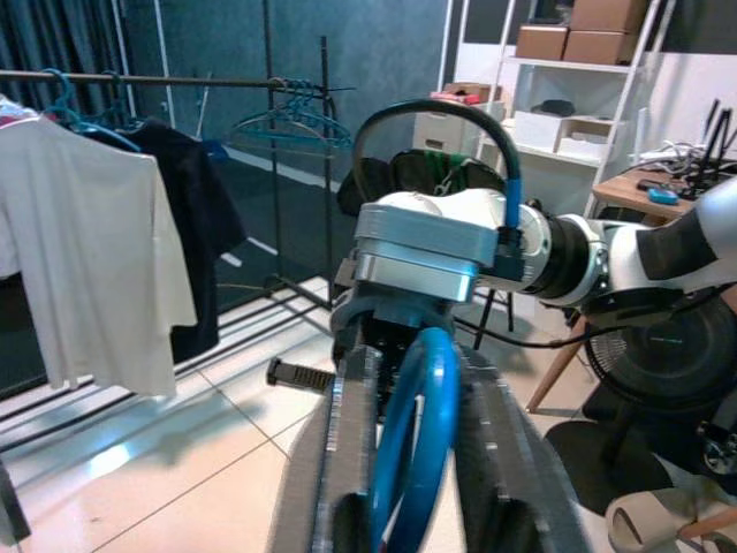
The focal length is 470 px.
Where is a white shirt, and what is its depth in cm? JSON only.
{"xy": [93, 265], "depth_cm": 105.2}
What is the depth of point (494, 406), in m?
0.080
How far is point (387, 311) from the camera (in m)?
0.172
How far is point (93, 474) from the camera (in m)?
1.114
